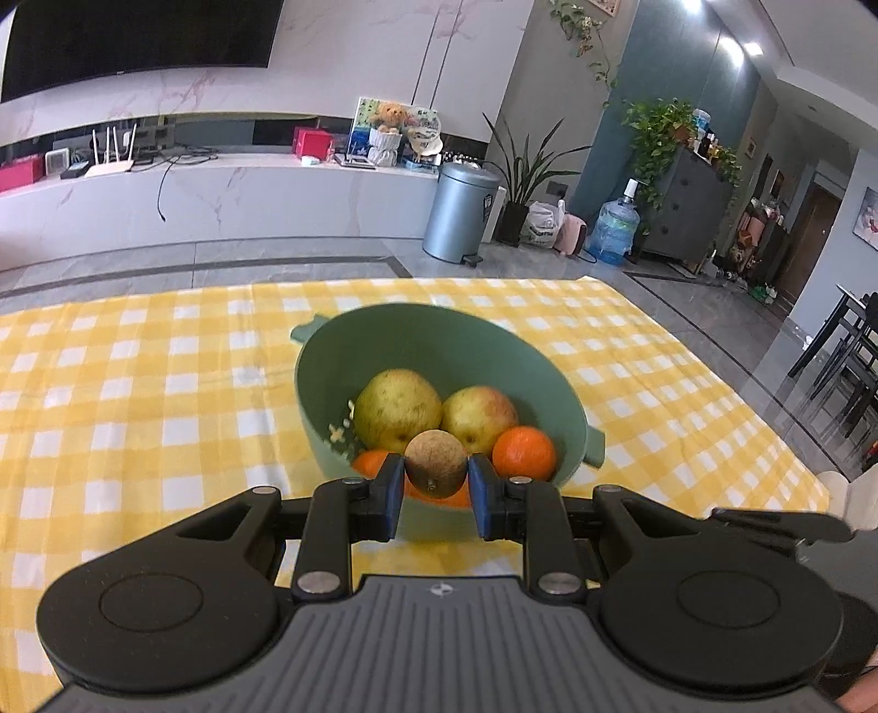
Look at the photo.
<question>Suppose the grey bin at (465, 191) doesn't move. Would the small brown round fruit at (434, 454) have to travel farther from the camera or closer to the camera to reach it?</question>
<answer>farther</answer>
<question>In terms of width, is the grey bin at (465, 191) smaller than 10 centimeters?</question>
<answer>no</answer>
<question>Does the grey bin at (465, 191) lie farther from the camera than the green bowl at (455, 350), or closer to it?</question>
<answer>farther</answer>
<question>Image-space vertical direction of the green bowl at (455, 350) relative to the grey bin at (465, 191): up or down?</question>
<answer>down</answer>
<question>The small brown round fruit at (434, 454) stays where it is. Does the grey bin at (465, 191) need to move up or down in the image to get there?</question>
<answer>down</answer>
